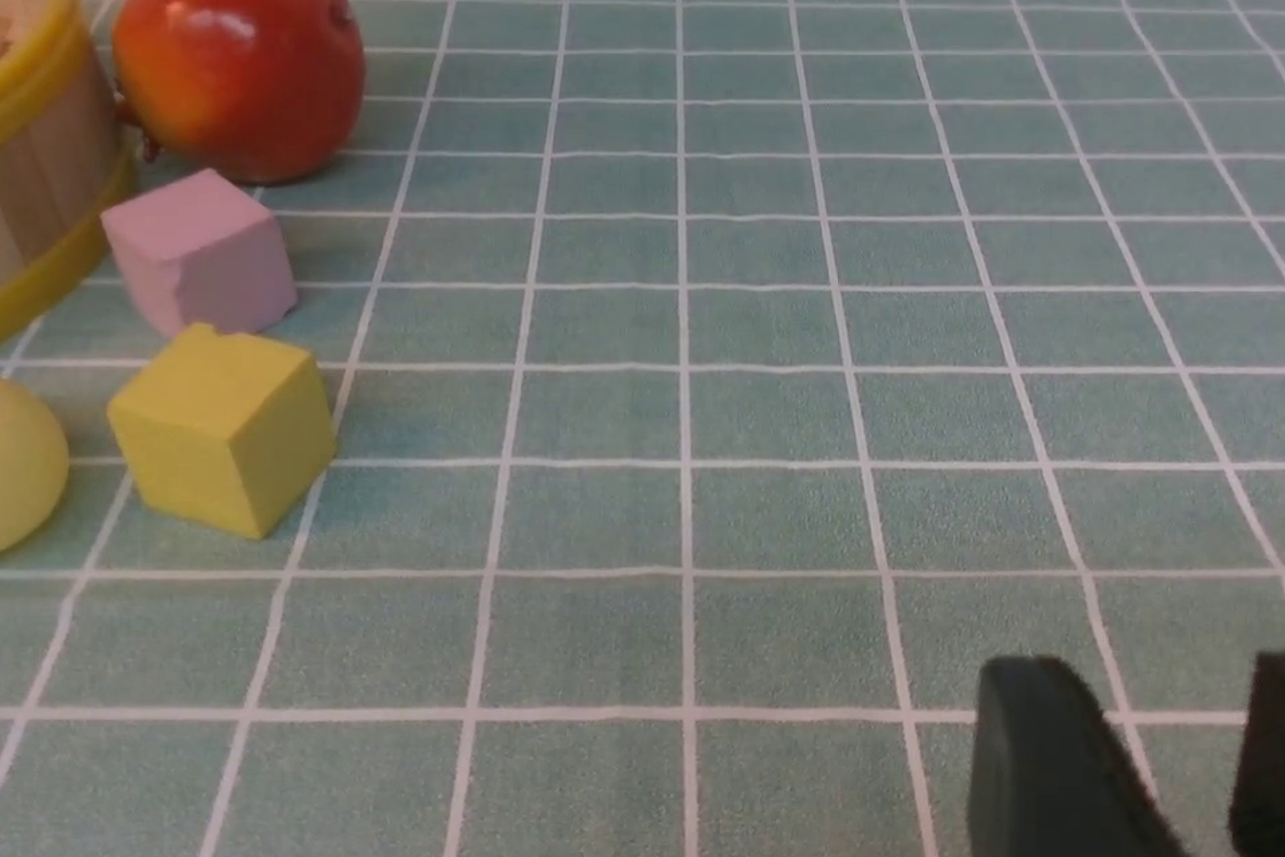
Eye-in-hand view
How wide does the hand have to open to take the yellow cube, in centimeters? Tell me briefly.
Somewhere near 5.4 centimeters.
